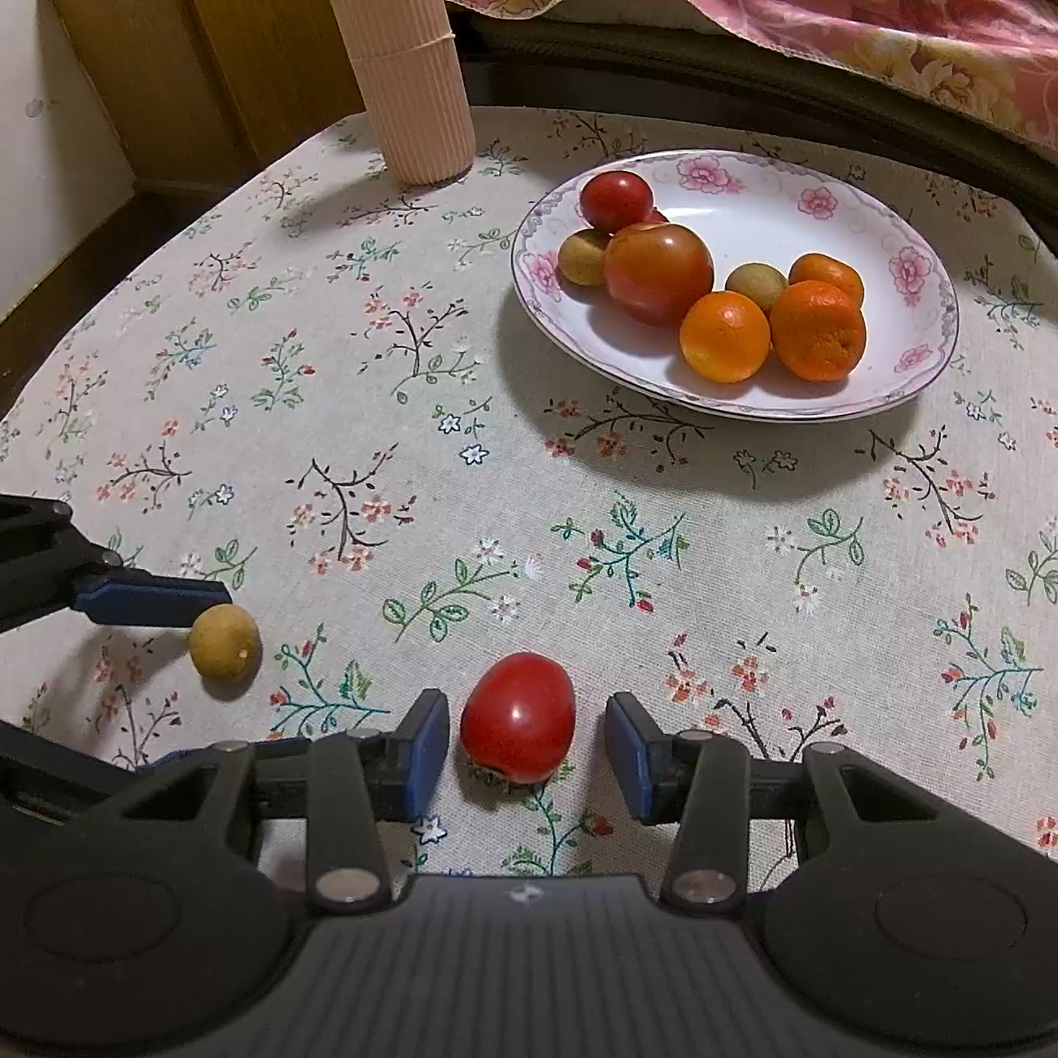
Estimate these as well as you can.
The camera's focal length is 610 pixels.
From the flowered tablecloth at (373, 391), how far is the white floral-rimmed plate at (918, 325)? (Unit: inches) ~8.9 in
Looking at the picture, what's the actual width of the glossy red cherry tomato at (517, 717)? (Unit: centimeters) Maybe 2.6 cm.
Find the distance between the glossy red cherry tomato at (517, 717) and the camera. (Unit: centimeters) Close to 13.2 cm.
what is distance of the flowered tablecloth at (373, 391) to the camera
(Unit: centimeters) It's roughly 24.0 cm from the lens.
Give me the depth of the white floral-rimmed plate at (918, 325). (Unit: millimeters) The camera is 190 mm from the white floral-rimmed plate at (918, 325).
